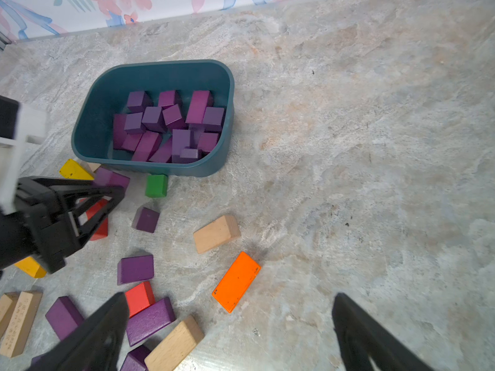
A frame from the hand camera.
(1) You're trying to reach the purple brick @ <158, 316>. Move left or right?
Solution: Left.
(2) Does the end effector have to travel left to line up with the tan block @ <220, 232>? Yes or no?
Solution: Yes.
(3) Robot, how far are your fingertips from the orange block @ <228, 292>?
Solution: Approximately 17.6cm.
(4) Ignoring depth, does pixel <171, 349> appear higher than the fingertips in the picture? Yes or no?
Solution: No.
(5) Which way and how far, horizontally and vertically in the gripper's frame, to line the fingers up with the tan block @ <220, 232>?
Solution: Left: 2.2cm and down: 9.7cm.
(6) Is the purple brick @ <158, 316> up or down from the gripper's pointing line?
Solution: Down.
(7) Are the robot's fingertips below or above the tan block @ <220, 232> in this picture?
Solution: Below.
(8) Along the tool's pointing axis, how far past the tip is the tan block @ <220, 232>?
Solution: Approximately 17.0cm.
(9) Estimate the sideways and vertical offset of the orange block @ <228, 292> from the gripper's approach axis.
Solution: Left: 0.9cm and down: 13.6cm.
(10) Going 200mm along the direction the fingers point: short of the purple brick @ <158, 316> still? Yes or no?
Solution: No.
